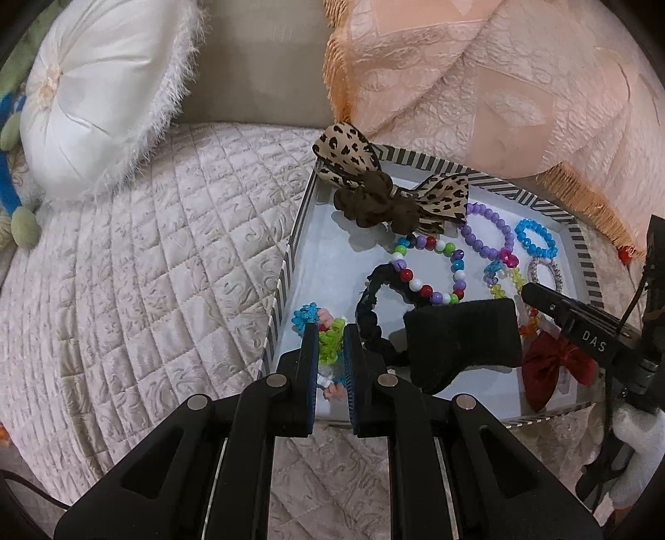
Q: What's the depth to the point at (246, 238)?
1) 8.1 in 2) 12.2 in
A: 1
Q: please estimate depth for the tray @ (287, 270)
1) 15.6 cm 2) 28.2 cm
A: 1
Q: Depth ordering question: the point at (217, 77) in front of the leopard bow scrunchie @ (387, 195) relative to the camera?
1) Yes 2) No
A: 2
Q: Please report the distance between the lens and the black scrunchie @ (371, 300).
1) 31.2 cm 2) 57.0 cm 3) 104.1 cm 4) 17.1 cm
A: 4
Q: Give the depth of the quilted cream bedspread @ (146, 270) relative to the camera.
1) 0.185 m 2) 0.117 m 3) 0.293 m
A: 1
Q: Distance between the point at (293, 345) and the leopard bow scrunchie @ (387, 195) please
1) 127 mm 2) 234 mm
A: 1
